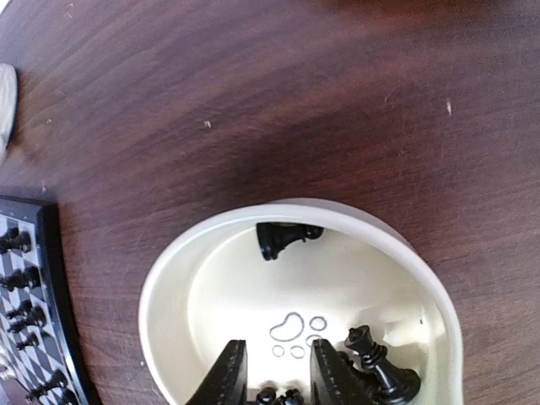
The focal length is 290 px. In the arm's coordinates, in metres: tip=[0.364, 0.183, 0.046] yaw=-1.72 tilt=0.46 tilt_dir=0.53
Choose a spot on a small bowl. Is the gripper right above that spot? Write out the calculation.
Small bowl: pixel (213, 291)
Spot straight below the gripper: (294, 324)
Error right in the image ~ -0.037 m
Error up in the image ~ 0.012 m
Image right, in the arm's axes = (cos(yaw), sin(yaw)) = (cos(-1.72), sin(-1.72)) = (-0.149, -0.989)
Image up, in the arm's axes = (-sin(yaw), cos(yaw)) = (0.989, -0.149)
Move = error right * image right + error up * image up = -0.037 * (-0.149, -0.989) + 0.012 * (0.989, -0.149) = (0.017, 0.035) m
Goal = tip + move = (0.364, 0.183) + (0.017, 0.035) = (0.381, 0.218) m
Distance to move = sqrt(0.017**2 + 0.035**2) = 0.039 m
Lined up (within 0.02 m)? 0.039 >= 0.02, so no
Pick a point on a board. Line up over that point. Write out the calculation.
Board: pixel (56, 352)
Spot straight below the gripper: (294, 324)
Error right in the image ~ -0.204 m
Error up in the image ~ -0.078 m
Image right, in the arm's axes = (cos(yaw), sin(yaw)) = (cos(-1.72), sin(-1.72)) = (-0.149, -0.989)
Image up, in the arm's axes = (-sin(yaw), cos(yaw)) = (0.989, -0.149)
Move = error right * image right + error up * image up = -0.204 * (-0.149, -0.989) + (-0.078) * (0.989, -0.149) = (-0.047, 0.213) m
Goal = tip + move = (0.364, 0.183) + (-0.047, 0.213) = (0.317, 0.396) m
Distance to move = sqrt((-0.047)**2 + 0.213**2) = 0.218 m
Lined up to begin with (within 0.02 m)? 0.218 >= 0.02, so no
